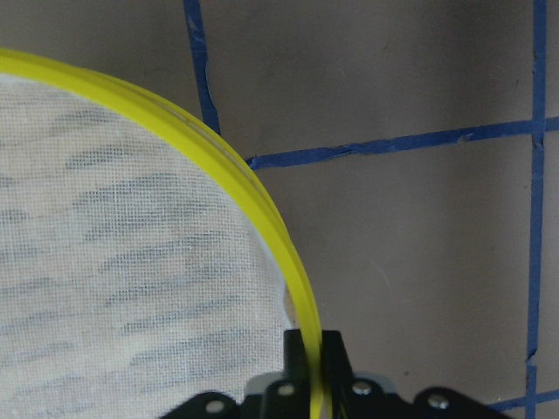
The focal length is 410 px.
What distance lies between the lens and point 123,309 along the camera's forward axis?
171mm

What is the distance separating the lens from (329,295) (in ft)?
1.013

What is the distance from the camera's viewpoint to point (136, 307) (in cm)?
17.1

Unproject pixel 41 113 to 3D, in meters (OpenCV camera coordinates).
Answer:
(-0.086, -0.034, 0.145)

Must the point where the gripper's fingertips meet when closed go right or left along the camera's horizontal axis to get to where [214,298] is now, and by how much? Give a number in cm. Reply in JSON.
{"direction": "left", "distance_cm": 3.9}

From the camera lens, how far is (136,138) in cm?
15.1

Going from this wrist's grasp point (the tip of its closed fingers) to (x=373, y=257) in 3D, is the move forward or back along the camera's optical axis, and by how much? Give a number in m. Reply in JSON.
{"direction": "forward", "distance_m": 0.146}

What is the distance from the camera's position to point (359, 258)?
30.5 centimetres

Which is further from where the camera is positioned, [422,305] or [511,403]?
[511,403]

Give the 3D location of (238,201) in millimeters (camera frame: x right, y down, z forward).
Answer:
(-14, -3, 127)

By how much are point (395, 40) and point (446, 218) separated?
0.440 feet

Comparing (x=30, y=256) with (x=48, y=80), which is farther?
(x=30, y=256)

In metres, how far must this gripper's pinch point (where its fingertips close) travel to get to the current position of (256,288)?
0.034

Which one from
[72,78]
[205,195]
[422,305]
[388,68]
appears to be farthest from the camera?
[422,305]

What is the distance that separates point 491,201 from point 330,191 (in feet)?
0.411

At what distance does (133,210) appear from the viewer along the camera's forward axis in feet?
0.528

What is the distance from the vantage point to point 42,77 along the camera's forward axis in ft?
0.356

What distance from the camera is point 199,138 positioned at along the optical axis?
0.390 ft

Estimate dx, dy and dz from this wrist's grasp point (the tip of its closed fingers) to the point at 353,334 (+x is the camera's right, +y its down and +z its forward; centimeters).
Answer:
(4.5, 4.1, 15.9)

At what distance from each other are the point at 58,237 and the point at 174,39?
0.502 ft

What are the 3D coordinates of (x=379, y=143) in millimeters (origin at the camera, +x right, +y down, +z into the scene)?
(69, -47, 287)

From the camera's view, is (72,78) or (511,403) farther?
(511,403)

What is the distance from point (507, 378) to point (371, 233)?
0.605ft

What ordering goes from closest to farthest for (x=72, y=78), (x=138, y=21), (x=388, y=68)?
1. (x=72, y=78)
2. (x=138, y=21)
3. (x=388, y=68)

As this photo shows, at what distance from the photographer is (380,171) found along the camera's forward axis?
29.2 cm

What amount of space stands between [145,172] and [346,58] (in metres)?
0.174

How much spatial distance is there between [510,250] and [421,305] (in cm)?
8.2
